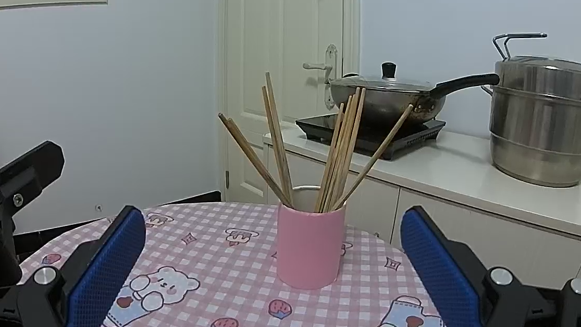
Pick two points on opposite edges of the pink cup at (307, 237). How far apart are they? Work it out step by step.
True size ≈ 7.9 cm
Opposite edges: (276, 237), (344, 238)
Apparent size = √((344 − 276)² + (238 − 237)²) = 68 px
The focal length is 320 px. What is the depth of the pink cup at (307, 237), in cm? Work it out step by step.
Depth = focal length × true size ÷ apparent size = 320 × 7.9 ÷ 68 = 37.2 cm
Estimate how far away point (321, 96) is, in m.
1.33
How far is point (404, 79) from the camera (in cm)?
95.8
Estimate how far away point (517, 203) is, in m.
0.40
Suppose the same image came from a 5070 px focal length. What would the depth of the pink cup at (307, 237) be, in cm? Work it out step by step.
Depth = focal length × true size ÷ apparent size = 5070 × 7.9 ÷ 68 = 589.0 cm
